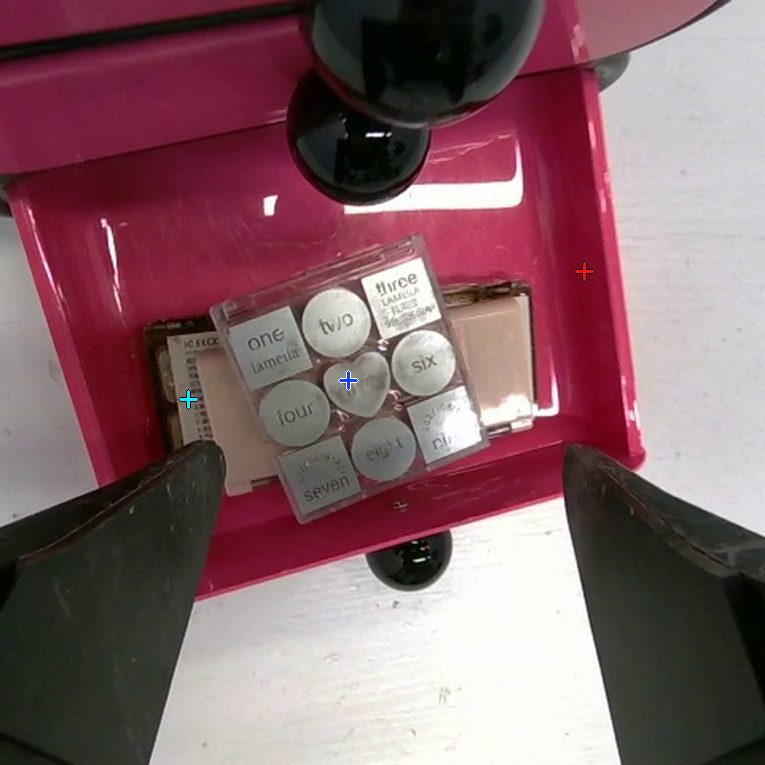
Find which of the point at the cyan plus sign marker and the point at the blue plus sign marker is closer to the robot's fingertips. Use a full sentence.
The fingertips lie closer to one of the point at the cyan plus sign marker and the point at the blue plus sign marker: the point at the blue plus sign marker.
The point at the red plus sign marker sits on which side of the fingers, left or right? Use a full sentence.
With the gripper as reference, the point at the red plus sign marker sits to the right.
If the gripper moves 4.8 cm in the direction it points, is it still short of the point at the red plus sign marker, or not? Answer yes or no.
Yes.
